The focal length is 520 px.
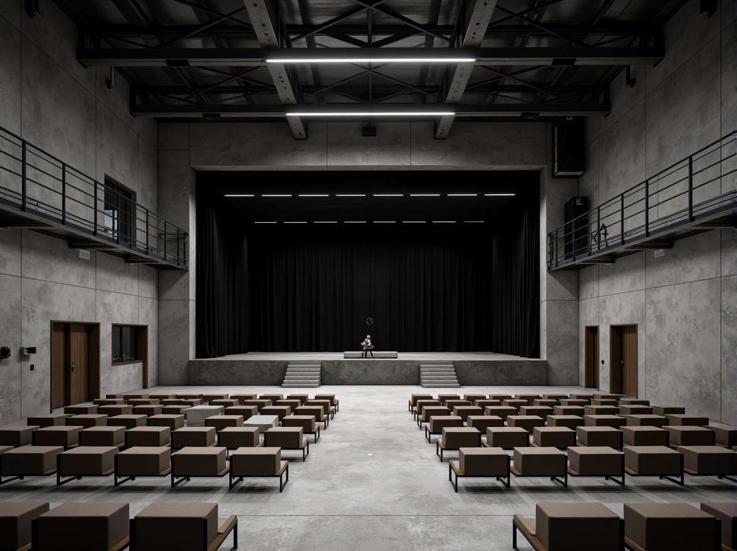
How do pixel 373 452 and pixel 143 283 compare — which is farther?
pixel 143 283

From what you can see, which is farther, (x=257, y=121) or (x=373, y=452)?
(x=257, y=121)

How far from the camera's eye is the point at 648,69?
1484 cm

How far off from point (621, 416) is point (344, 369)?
1156cm

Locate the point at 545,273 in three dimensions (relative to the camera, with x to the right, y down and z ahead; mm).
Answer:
(6734, -60, 19766)

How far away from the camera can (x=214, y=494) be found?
21.5ft

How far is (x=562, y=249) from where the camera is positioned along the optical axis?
19.5 meters

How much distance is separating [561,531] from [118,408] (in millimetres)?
8887

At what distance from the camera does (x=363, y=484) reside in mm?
7016

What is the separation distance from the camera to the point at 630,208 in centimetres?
1570

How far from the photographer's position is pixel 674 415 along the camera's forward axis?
9.22 m

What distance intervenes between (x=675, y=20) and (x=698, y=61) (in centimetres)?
180

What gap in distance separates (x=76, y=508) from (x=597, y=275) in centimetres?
1716

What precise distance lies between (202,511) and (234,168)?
686 inches

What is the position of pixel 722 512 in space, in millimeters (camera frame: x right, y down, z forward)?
(3005, 2011, 4406)

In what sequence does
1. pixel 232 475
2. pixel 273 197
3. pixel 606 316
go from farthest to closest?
pixel 273 197 → pixel 606 316 → pixel 232 475

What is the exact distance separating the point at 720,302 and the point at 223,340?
18.2 m

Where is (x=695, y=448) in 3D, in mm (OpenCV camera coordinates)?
(4357, 2305, 6914)

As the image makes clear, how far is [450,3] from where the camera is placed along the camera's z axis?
1354 cm

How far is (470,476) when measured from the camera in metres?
6.61

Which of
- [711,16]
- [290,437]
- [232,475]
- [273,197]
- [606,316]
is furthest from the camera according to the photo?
[273,197]

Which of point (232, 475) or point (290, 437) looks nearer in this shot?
point (232, 475)

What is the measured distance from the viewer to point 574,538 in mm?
4184
